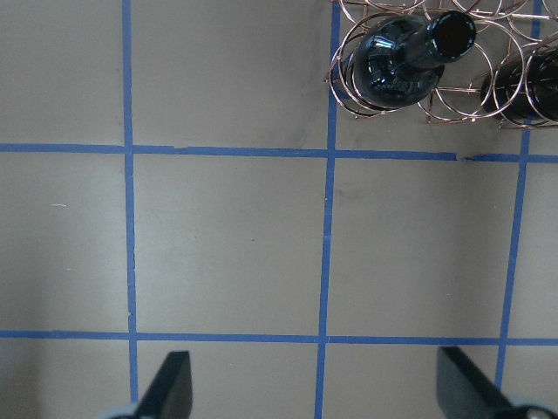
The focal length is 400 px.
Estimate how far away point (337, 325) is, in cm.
52.1
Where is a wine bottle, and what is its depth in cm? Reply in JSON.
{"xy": [402, 56], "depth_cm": 28.5}
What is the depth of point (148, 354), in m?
0.523
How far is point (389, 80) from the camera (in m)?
0.308
